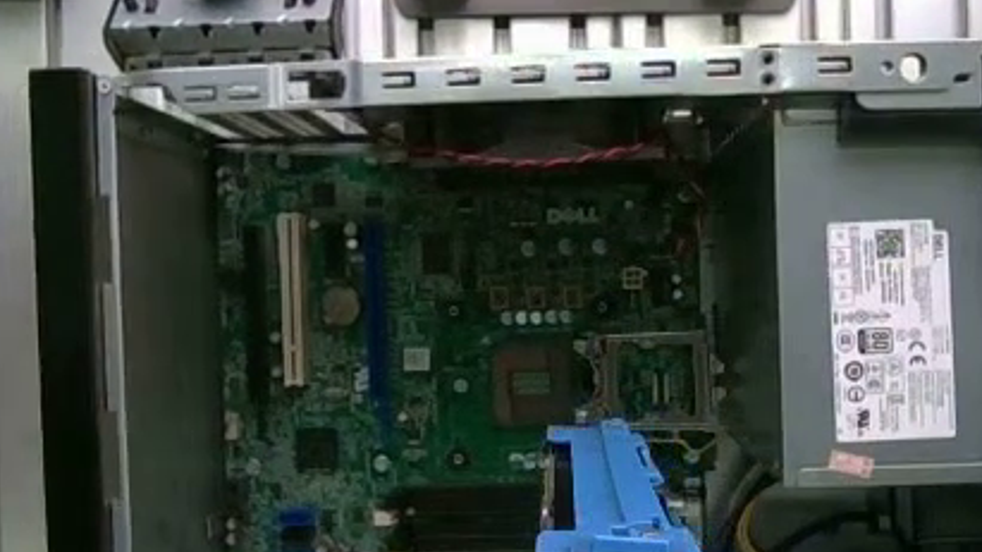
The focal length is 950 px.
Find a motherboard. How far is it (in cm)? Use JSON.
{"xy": [424, 314], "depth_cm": 47.4}
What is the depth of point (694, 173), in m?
0.471
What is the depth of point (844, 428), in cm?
33.3
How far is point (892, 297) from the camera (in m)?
0.332
